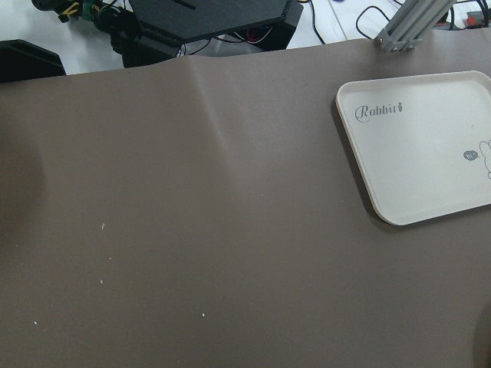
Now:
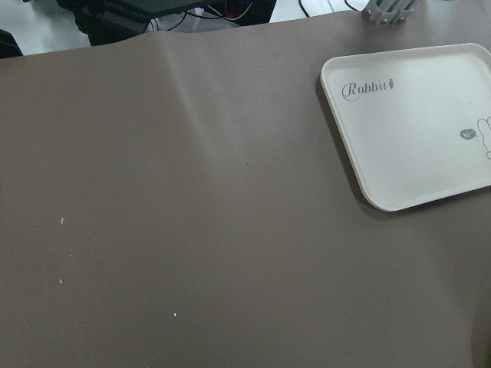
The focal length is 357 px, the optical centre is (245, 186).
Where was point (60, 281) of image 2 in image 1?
[101, 282]
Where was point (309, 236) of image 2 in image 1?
[325, 246]
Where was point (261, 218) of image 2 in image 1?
[281, 229]
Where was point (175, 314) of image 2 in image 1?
[203, 315]
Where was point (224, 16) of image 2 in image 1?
[246, 40]
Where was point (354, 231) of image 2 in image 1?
[366, 243]
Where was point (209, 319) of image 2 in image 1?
[234, 320]
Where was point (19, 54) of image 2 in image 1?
[63, 73]
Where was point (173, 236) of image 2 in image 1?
[202, 243]
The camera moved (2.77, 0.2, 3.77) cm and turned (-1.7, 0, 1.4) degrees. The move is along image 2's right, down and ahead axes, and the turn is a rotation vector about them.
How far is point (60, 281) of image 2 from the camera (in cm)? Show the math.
In image 1: (101, 282)
Lens distortion: small
Corrected for the turn = (101, 282) rotated by (1.7, 0, -1.4) degrees = (104, 274)
Disparity in x = 104 - 60 = 44 px
Pixels from centre = 104 - 245 = -141 px
Depth = (focal length * move right - pixels from centre * move ahead) / disparity = (357 * 2.77 - (-141) * 3.77) / 44 = (988.89 - (-531.57)) / 44 = 1520.46 / 44 = 34.6 cm
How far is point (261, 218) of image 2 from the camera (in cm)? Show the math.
In image 1: (281, 229)
Lens distortion: small
Corrected for the turn = (281, 229) rotated by (1.7, 0, -1.4) degrees = (282, 217)
Disparity in x = 282 - 261 = 21 px
Pixels from centre = 282 - 245 = 37 px
Depth = (focal length * move right - pixels from centre * move ahead) / disparity = (357 * 2.77 - 37 * 3.77) / 21 = (988.89 - 139.49) / 21 = 849.4 / 21 = 40.4 cm
